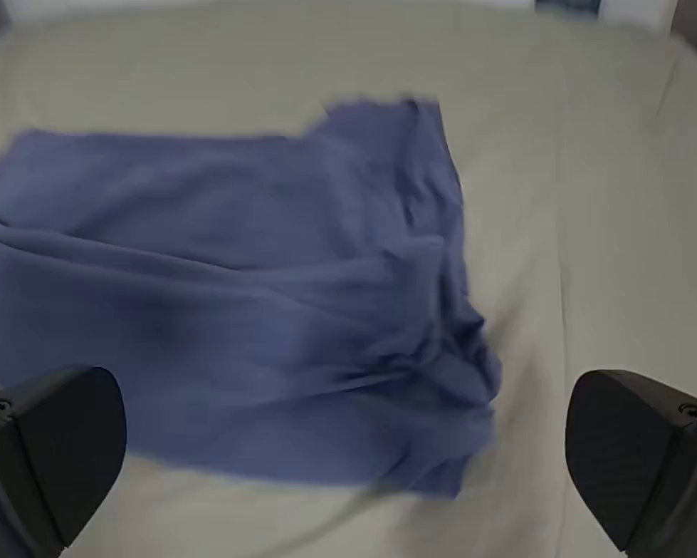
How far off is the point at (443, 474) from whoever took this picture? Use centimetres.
23.5 centimetres

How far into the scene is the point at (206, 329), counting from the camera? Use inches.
11.4 inches

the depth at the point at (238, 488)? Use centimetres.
23.6 centimetres

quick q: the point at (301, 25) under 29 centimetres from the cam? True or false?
false

